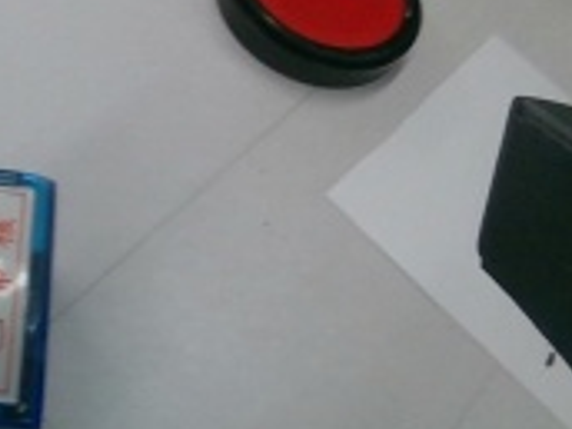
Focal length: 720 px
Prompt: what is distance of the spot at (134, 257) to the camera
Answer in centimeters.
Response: 18.6 centimeters.

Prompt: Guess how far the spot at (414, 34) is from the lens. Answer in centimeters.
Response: 24.5 centimeters.

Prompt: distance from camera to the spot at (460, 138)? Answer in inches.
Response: 9.8 inches.

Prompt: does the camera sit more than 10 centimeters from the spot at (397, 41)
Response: Yes.

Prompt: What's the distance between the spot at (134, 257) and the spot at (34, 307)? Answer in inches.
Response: 2.9 inches.

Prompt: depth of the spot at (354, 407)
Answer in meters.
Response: 0.193 meters.

